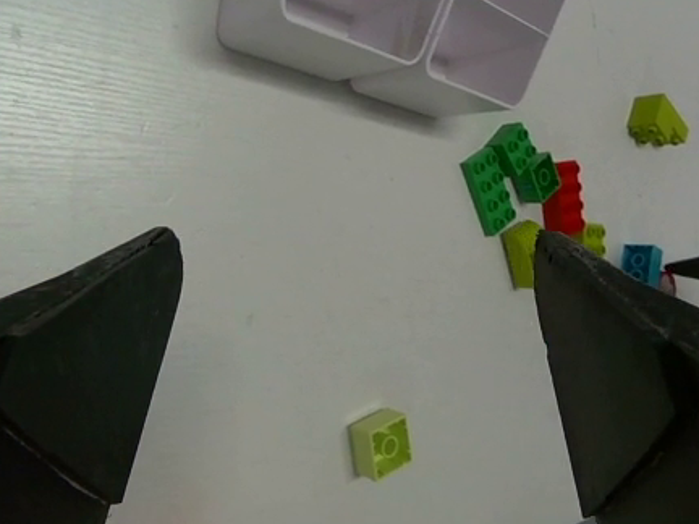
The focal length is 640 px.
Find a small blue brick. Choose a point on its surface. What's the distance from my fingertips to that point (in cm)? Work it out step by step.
Where the fingertips would meet: pixel (355, 244), depth: about 14.9 cm
Small blue brick: pixel (643, 259), depth: about 61.8 cm
Ahead = object depth - fingertip depth = 61.8 - 14.9 = 46.9 cm
Right of the fingertips: about 26.4 cm
Down from the fingertips: about 6.8 cm
Distance = sqrt(ahead^2 + right^2 + down^2) = sqrt(46.9^2 + 26.4^2 + 6.8^2) = 54.2 cm
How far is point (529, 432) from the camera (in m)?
0.524
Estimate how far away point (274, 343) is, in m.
0.374
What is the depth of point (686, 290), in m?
0.722
